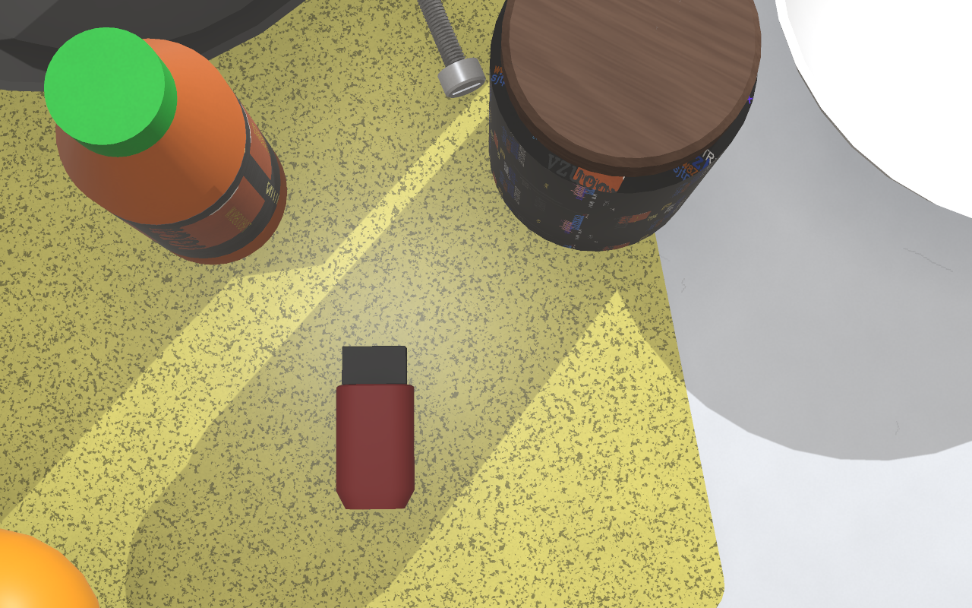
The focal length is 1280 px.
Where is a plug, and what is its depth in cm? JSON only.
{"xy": [374, 429], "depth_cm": 42.1}
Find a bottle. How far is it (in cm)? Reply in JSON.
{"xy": [164, 144], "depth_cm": 33.4}
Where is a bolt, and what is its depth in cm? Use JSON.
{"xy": [456, 66], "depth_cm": 43.6}
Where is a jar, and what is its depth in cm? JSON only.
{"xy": [614, 110], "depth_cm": 32.4}
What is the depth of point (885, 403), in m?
0.439
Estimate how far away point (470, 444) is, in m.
0.436
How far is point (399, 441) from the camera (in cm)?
42.1
